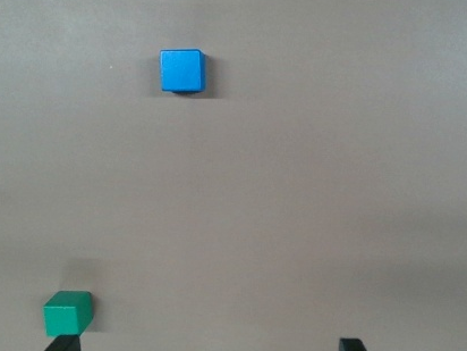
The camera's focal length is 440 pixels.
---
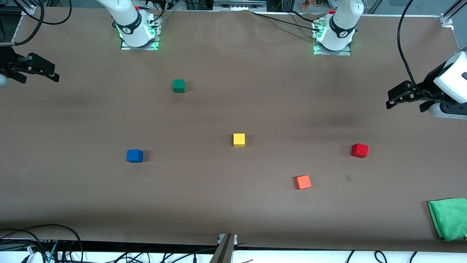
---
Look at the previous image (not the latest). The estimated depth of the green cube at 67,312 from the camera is 61.4 cm.
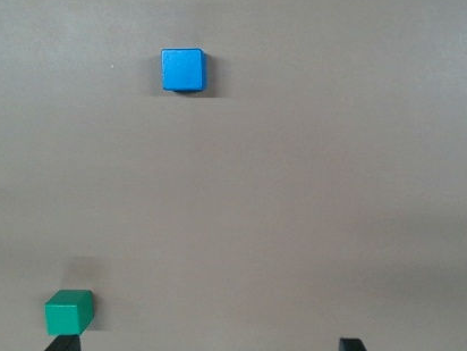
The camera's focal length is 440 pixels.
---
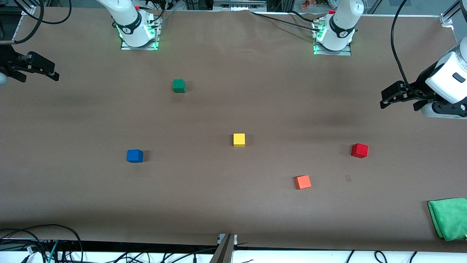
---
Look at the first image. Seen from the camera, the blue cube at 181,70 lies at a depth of 54.0 cm.
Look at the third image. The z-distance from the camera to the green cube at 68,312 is 61.6 cm.
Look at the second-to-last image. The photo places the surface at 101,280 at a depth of 65.8 cm.
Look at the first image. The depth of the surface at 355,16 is 56.5 cm.
